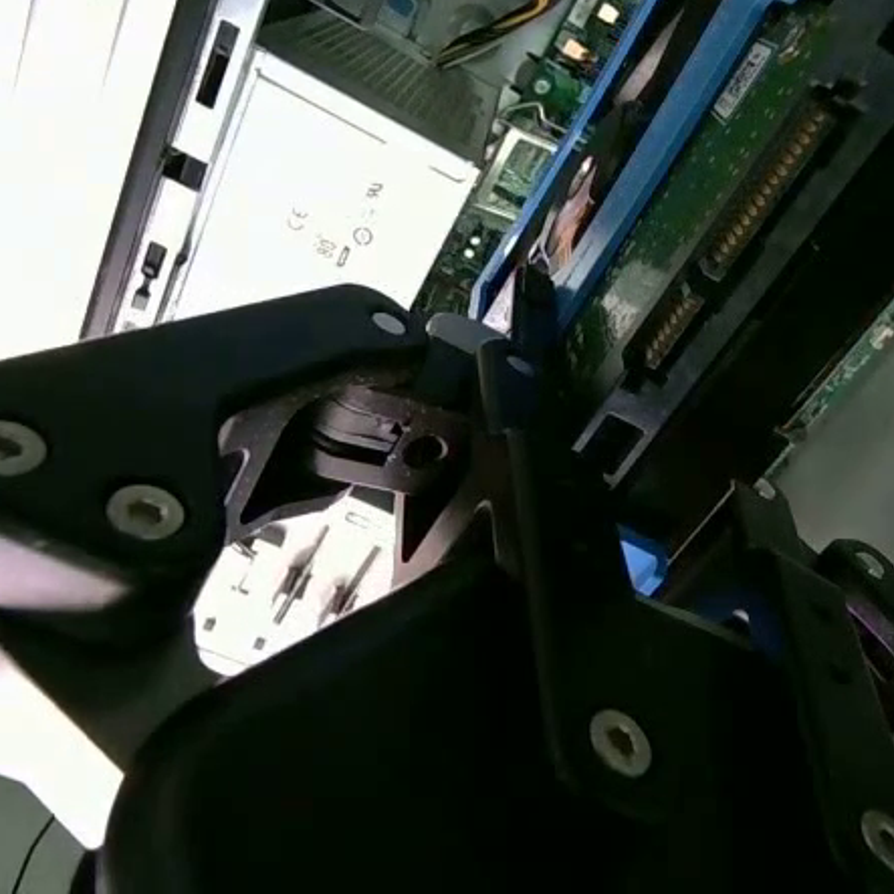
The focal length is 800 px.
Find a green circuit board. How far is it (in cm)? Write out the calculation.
Position in the image: (769, 85)
Endpoints: (571, 381), (820, 6)
Size in the image = √((820 - 571)² + (381 - 6)²) = 450 px
Real size ≈ 6.8 cm
Distance from the camera = focal length · real size / size in the image = 800 · 6.8 / 450 = 12.1 cm
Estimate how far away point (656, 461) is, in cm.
12.7
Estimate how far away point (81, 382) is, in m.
0.077
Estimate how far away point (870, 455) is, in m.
0.426
